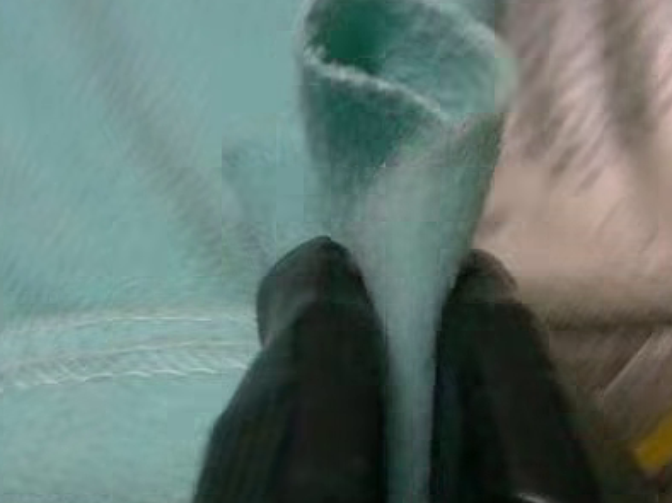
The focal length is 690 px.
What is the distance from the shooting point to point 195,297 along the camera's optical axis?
0.109m

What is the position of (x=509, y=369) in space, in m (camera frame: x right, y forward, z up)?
(0.016, 0.065, -0.011)

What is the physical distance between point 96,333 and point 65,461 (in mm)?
21

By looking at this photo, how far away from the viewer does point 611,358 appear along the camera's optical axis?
0.133 m

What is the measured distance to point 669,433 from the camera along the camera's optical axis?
141 millimetres

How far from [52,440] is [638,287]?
0.359ft

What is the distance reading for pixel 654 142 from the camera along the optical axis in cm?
15.7

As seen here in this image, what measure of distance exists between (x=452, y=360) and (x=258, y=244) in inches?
1.68

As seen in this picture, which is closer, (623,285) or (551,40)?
(623,285)

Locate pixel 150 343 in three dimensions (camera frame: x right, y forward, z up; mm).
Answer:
(-27, 102, -14)

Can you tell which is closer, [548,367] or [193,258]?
[548,367]

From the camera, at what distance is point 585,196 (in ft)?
0.490

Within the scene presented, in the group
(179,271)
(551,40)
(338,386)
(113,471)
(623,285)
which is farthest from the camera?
(551,40)

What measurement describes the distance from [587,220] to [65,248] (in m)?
0.103

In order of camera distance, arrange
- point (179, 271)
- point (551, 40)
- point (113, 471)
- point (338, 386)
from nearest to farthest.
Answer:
point (338, 386)
point (113, 471)
point (179, 271)
point (551, 40)

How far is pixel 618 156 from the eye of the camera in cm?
15.5

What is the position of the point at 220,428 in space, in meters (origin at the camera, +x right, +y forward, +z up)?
(-0.011, 0.065, -0.017)

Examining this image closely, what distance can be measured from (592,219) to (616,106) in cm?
3.4

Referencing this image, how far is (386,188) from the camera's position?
7.7cm

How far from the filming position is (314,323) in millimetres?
68

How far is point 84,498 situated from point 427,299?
0.169ft

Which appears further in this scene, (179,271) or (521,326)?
(179,271)

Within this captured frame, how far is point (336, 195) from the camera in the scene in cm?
8.4
